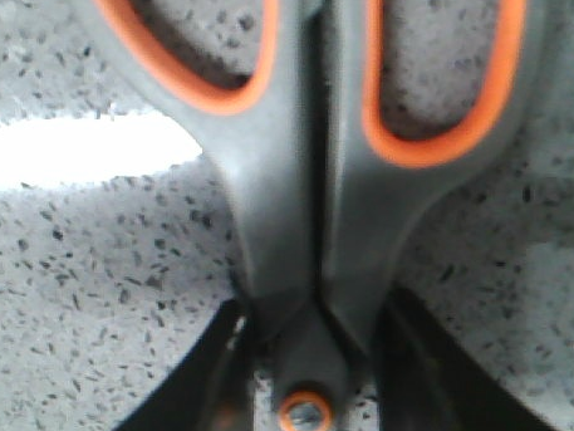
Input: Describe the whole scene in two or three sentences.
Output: A pair of grey scissors with orange-lined handles lies on a speckled grey surface, seen up close. Dark, blurry gripper fingers reach in from the bottom edge on either side of the scissors. A bright white patch, which looks like reflected light, crosses the surface on the left.
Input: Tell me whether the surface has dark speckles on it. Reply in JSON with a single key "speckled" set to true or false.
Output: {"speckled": true}
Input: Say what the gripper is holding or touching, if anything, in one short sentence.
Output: The gripper's fingers are around the scissors and appear to be touching or holding them.
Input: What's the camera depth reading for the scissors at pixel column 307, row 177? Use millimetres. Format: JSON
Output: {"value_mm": 104}
